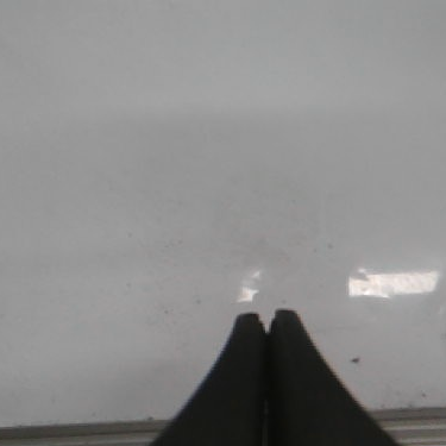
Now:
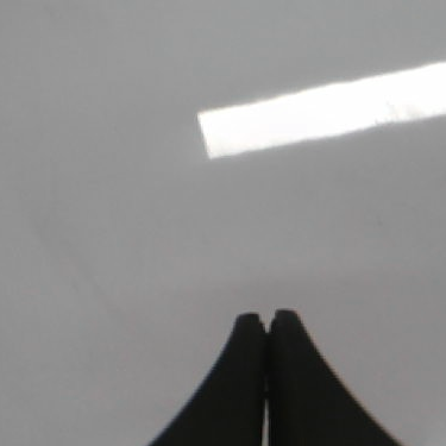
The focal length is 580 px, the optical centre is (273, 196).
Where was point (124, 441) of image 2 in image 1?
[17, 202]
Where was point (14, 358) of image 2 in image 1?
out of view
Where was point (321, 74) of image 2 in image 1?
out of view
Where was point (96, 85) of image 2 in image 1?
out of view
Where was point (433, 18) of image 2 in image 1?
out of view
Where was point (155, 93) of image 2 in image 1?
out of view
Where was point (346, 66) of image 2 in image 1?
out of view
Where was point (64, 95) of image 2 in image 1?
out of view
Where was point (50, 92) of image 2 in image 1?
out of view
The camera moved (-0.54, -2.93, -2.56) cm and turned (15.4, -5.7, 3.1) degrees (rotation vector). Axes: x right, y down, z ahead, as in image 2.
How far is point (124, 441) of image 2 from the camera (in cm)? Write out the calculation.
Match in image 1: (17, 202)
Lens distortion: small
Without the rotation = (17, 202) rotated by (-15.4, 5.7, -3.1) degrees = (79, 372)
Shift in y = 372 - 441 = -69 px
Pixels from centre = 372 - 196 = 176 px
Depth = (focal length * move down - pixels from centre * move ahead) / shift = (580 * (-2.93) - 176 * (-2.56)) / (-69) = (-1699.4 - (-450.56)) / (-69) = -1248.84 / (-69) = 18.1 cm
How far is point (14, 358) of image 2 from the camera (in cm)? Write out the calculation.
Match in image 1: out of view, so can't triangulate
Depth ~ 20.1 cm
